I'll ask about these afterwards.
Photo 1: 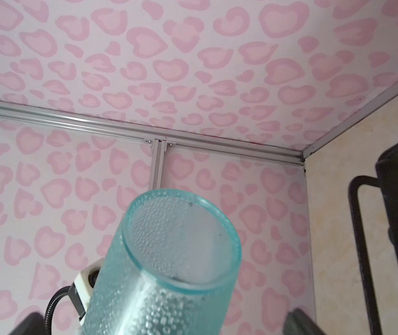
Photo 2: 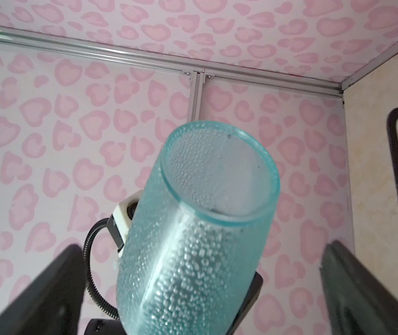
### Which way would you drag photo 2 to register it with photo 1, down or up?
down

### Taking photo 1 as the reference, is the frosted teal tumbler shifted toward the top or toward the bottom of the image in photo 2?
toward the top

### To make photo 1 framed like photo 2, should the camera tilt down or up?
down

